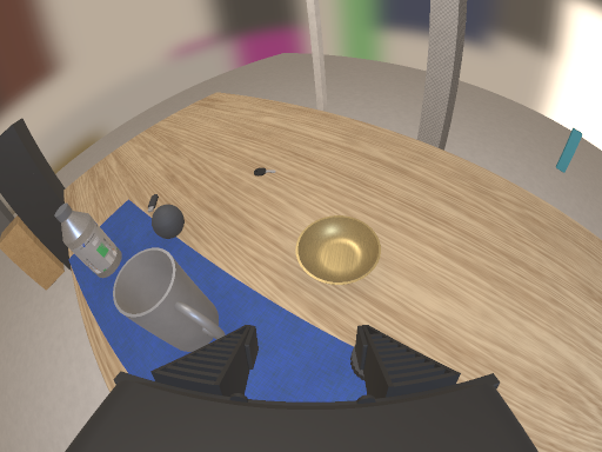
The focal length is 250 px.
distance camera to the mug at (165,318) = 19.8 centimeters.
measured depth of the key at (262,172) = 47.8 centimeters.
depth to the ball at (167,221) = 35.2 centimeters.
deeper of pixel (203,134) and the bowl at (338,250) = Pixel (203,134).
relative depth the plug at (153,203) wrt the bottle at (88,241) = 15.3 centimeters.
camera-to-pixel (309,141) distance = 54.3 centimeters.
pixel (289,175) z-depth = 46.5 centimeters.
